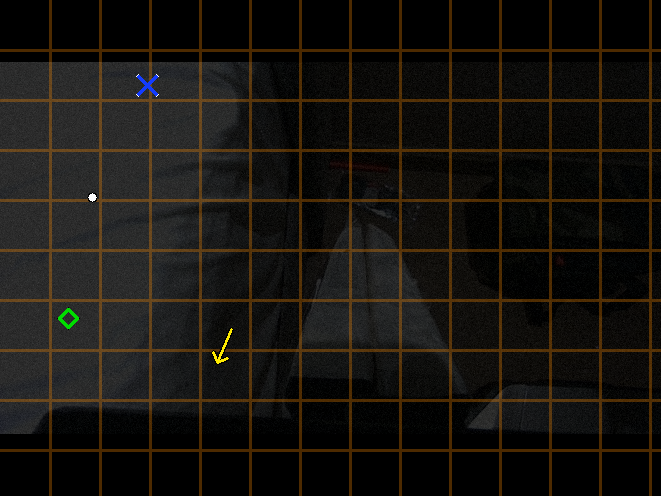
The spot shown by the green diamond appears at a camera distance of 16.1 cm.
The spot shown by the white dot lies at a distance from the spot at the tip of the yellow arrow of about 12.4 cm.
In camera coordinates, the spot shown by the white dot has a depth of 18.3 cm.
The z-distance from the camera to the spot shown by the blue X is 21.3 cm.
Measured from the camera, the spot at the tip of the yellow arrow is 22.3 cm away.
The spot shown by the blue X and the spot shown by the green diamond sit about 14.8 cm from each other.
